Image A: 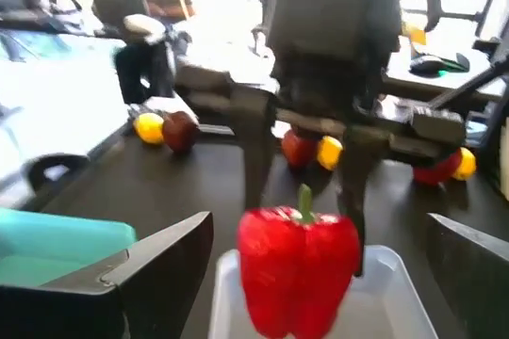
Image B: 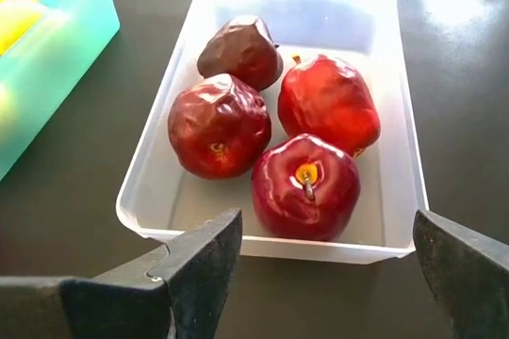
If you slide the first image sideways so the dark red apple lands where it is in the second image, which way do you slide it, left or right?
Right
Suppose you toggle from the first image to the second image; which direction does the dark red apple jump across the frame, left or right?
Right
